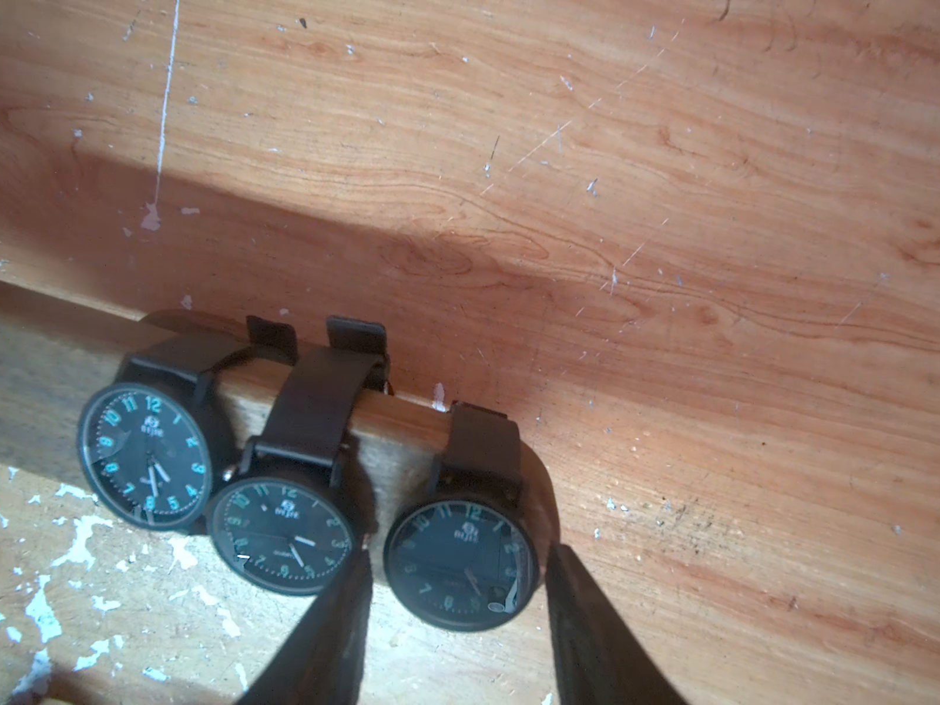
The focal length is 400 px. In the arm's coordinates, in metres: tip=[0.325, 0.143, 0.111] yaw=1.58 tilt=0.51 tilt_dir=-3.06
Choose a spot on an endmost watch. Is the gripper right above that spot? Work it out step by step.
Endmost watch: at (459, 561)
Going straight down, the gripper lands at: (464, 561)
Gap right in the image ≈ -0.002 m
Gap up in the image ≈ -0.001 m
Image right, in the arm's axes = (cos(yaw), sin(yaw)) = (cos(1.58), sin(1.58)) = (-0.009, 1.000)
Image up, in the arm's axes = (-sin(yaw), cos(yaw)) = (-1.000, -0.009)
Move = gap right × image right + gap up × image up = -0.002 × (-0.009, 1.000) + (-0.001) × (-1.000, -0.009) = (0.001, -0.002) m
New position = tip + move = (0.325, 0.143) + (0.001, -0.002) = (0.326, 0.141) m
Distance to move = √(0.001² + (-0.002)²) = 0.002 m
Lined up (within 0.02 m)? 0.002 < 0.02, so yes
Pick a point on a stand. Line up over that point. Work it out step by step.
Stand: at (403, 439)
Going straight down, the gripper lands at: (464, 561)
Gap right in the image ≈ -0.017 m
Gap up in the image ≈ 0.027 m
Image right, in the arm's axes = (cos(yaw), sin(yaw)) = (cos(1.58), sin(1.58)) = (-0.009, 1.000)
Image up, in the arm's axes = (-sin(yaw), cos(yaw)) = (-1.000, -0.009)
Move = gap right × image right + gap up × image up = -0.017 × (-0.009, 1.000) + 0.027 × (-1.000, -0.009) = (-0.027, -0.017) m
New position = tip + move = (0.325, 0.143) + (-0.027, -0.017) = (0.298, 0.126) m
Distance to move = √((-0.027)² + (-0.017)²) = 0.032 m
Lined up before the move (within 0.02 m)? 0.032 ≥ 0.02, so no
